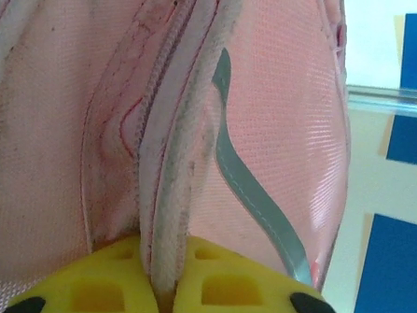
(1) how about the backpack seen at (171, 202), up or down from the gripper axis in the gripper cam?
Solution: Up
